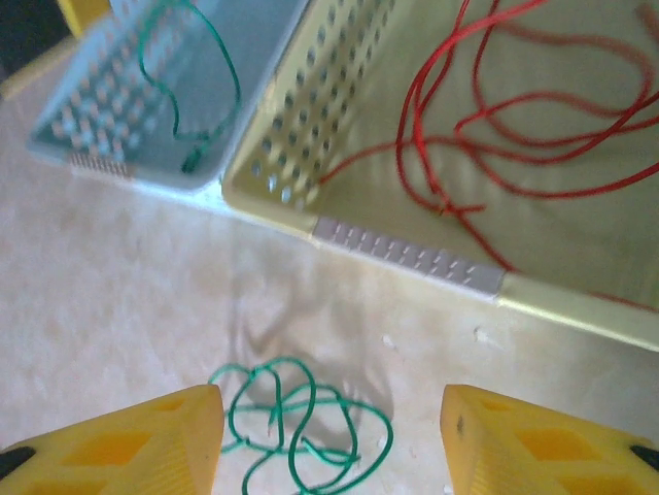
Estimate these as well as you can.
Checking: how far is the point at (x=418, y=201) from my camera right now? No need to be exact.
0.25 meters
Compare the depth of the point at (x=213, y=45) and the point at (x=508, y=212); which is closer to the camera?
the point at (x=508, y=212)
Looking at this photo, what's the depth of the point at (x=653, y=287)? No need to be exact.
0.19 meters
